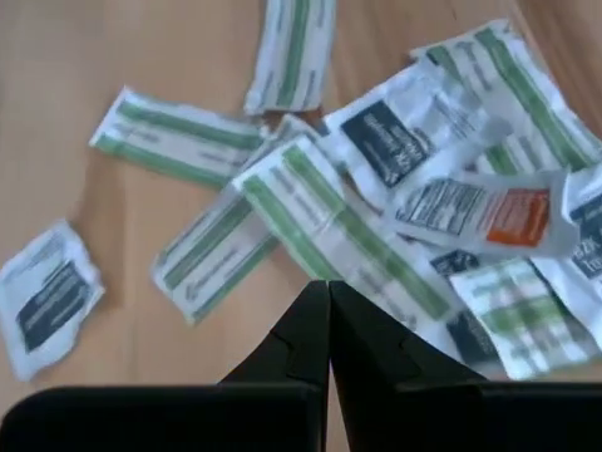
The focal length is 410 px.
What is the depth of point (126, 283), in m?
0.167
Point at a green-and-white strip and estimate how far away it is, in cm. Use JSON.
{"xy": [484, 57], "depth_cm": 16.1}
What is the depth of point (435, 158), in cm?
14.9
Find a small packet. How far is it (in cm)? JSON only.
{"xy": [181, 139], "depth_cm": 18.4}
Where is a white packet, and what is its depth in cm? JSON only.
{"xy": [44, 289], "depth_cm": 17.4}
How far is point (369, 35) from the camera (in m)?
0.180
